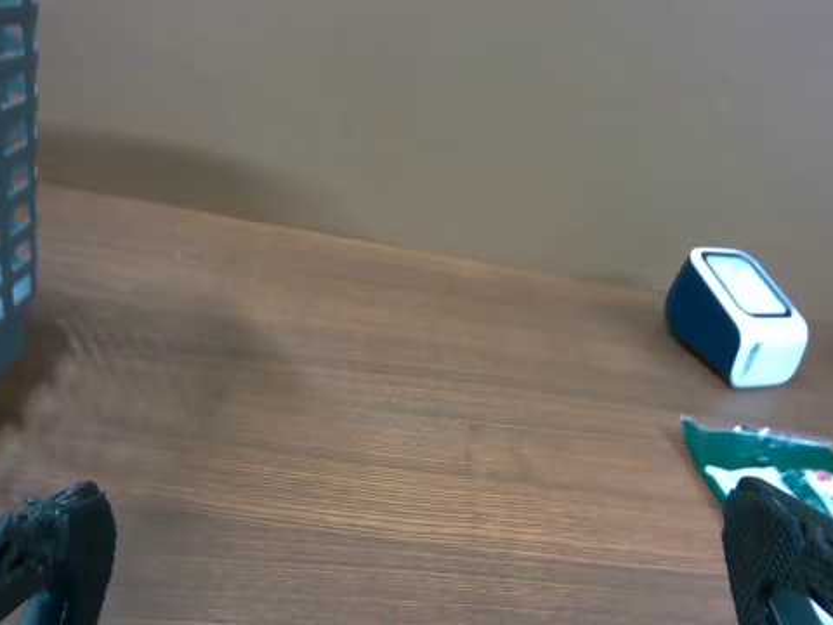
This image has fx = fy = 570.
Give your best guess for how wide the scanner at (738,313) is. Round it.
0.14 m

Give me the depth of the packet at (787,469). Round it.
0.40 m

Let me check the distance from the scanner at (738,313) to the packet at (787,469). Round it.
0.15 m

